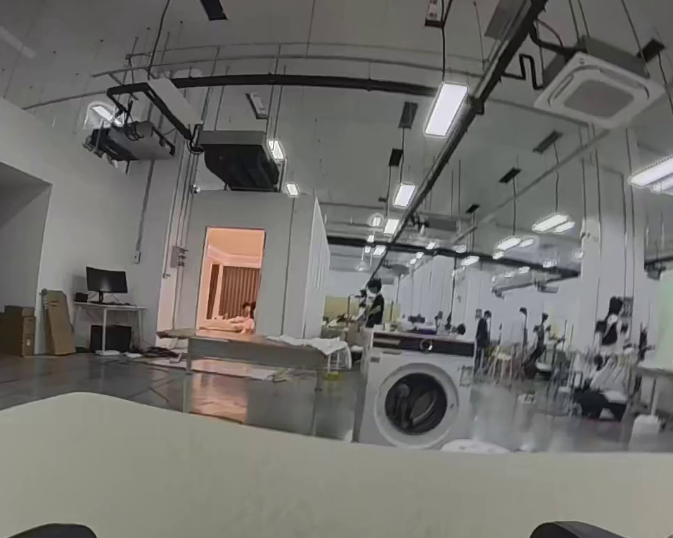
The additional distance from the camera to the spot at pixel column 598, row 442, beyond the spot at pixel column 140, row 475, is 2.5 m.
The distance between the lens and the spot at pixel column 201, row 138 is 5.8 m.
The z-distance from the camera to the spot at pixel column 55, row 290 is 4.6 m.
Looking through the camera, the spot at pixel column 82, row 342 is about 5.2 m away.
